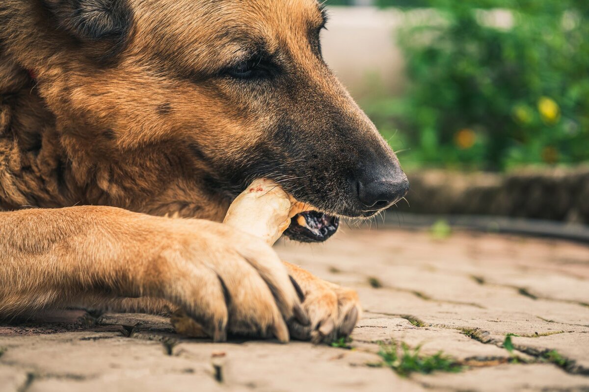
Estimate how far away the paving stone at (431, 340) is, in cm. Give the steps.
Edge pixels: (352, 335), (505, 349)
Actual span ≈ 9.6 cm
Span in pixels = sqrt((505 - 352)^2 + (349 - 335)^2) = 154 px
Focal length ≈ 1580 px
Depth = focal length * actual span / span in pixels = 1580 * 9.6 / 154 = 98.5 cm
